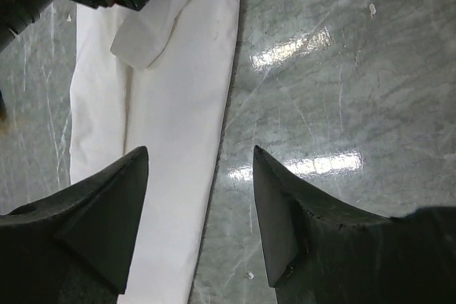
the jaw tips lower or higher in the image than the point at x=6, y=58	lower
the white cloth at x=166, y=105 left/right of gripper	left
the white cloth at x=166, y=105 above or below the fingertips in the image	above
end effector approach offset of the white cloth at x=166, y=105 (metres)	0.140
